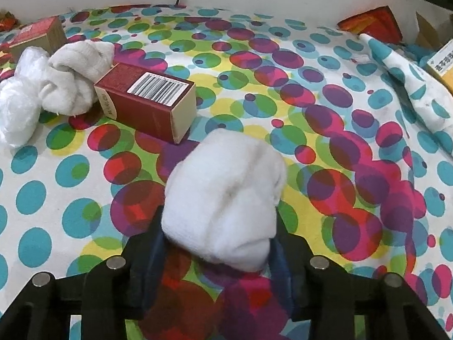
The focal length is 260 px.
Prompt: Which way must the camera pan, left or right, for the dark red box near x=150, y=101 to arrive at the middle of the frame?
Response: left

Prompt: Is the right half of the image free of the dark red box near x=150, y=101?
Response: yes

